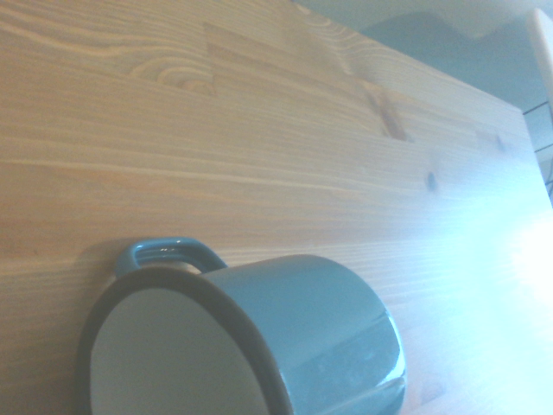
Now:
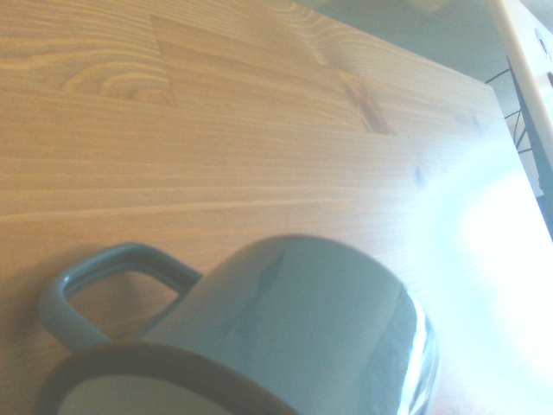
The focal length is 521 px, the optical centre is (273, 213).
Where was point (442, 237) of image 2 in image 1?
[447, 238]
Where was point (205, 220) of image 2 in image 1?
[230, 189]
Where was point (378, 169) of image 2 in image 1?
[390, 169]
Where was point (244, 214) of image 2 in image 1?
[263, 189]
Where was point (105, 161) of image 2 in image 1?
[156, 132]
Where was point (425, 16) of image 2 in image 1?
[470, 39]
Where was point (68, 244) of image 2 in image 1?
[123, 190]
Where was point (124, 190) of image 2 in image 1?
[169, 156]
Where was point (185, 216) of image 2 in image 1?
[214, 183]
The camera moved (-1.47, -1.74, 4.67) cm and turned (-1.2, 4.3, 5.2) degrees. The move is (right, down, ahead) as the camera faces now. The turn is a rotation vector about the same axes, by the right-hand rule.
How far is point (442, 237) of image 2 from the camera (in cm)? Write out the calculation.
In image 1: (447, 238)
Lens distortion: small
With the camera's turn undone = (447, 238) rotated by (1.2, -4.3, -5.2) degrees = (406, 213)
Shift in x = 406 - 442 = -36 px
Pixels from centre = 406 - 273 = 133 px
Depth = (focal length * move right - pixels from centre * move ahead) / shift = (521 * (-1.47) - 133 * 4.67) / (-36) = (-765.87 - 621.11) / (-36) = -1386.98 / (-36) = 38.5 cm
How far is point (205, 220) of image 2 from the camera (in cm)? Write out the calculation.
In image 1: (230, 189)
Lens distortion: small
With the camera's turn undone = (230, 189) rotated by (1.2, -4.3, -5.2) degrees = (188, 184)
Shift in y = 184 - 220 = -36 px
Pixels from centre = 184 - 213 = -29 px
Depth = (focal length * move down - pixels from centre * move ahead) / shift = (521 * (-1.74) - (-29) * 4.67) / (-36) = (-906.54 - (-135.43)) / (-36) = -771.11 / (-36) = 21.4 cm
